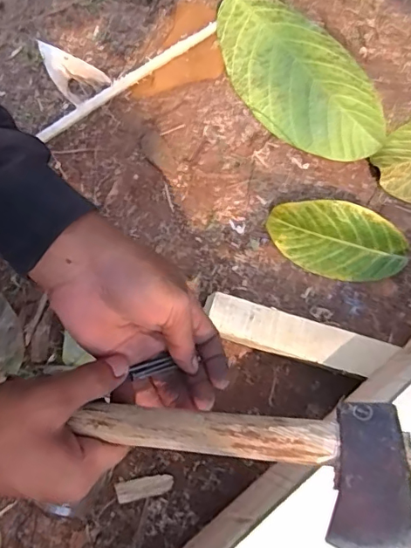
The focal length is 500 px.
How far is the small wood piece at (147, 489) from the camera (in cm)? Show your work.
Opposite edges: (115, 495), (173, 481)
Real span ~ 5.6 cm
Span in the image = sqrt((173 - 115)**2 + (495 - 481)**2) = 60 px
Distance = focal length * real span / span in the image = 500 * 5.6 / 60 = 46.7 cm
